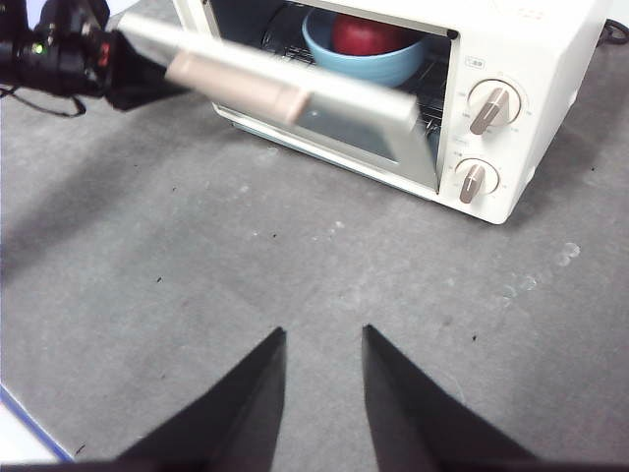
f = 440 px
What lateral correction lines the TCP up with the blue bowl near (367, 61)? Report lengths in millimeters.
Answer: Should be 37 millimeters right.
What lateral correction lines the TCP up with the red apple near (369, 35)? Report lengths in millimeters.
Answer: Should be 39 millimeters right.
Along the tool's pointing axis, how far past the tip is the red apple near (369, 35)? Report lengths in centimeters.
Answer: Approximately 30.9 centimeters.
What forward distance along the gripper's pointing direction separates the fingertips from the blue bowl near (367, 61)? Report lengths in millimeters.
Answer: Around 296 millimeters to go.
